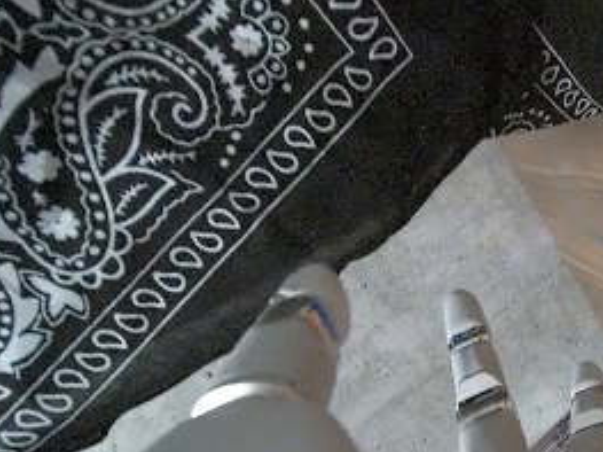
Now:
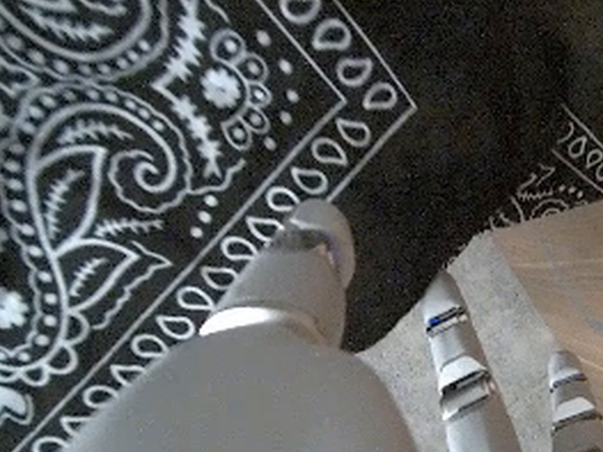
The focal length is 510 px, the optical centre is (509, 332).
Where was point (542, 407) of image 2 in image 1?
[540, 310]
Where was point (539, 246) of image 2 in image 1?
[540, 152]
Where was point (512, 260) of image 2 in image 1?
[514, 162]
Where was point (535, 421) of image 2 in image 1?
[533, 321]
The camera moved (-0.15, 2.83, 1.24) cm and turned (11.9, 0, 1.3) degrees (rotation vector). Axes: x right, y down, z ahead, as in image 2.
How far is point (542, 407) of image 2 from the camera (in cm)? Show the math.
Same point in image 1: (540, 310)
Lens distortion: small, but non-square pixels can throw off triangulation
Depth ≈ 92.2 cm
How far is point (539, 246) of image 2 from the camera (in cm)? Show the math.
Same point in image 1: (540, 152)
Lens distortion: small, but non-square pixels can throw off triangulation
Depth ≈ 62.9 cm
